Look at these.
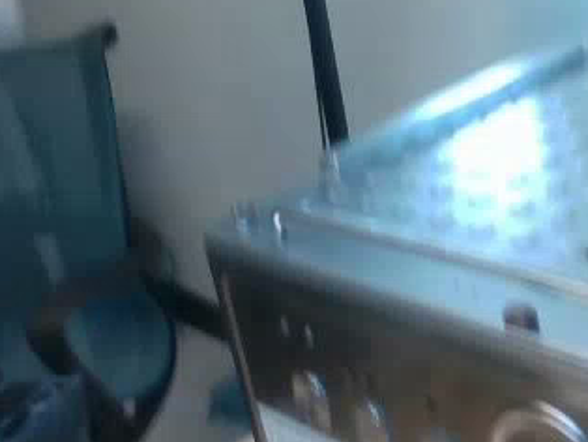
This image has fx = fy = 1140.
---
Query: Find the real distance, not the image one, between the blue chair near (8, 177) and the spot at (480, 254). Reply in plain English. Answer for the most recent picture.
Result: It comes to 4.3 feet.
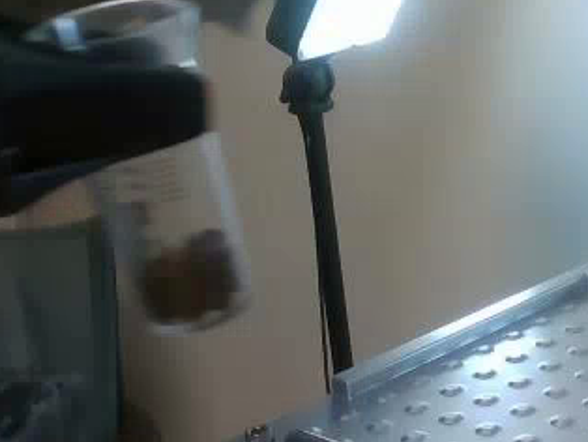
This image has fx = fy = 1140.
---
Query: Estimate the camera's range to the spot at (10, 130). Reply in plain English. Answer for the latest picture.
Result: Estimated at 1.2 feet.
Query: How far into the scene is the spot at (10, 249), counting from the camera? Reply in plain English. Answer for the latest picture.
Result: 5.1 feet, roughly.
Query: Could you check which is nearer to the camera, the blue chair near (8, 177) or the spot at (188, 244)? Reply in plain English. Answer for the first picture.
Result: Going with the blue chair near (8, 177).
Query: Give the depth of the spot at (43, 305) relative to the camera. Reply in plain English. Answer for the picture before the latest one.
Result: The camera is 4.5 feet from the spot at (43, 305).
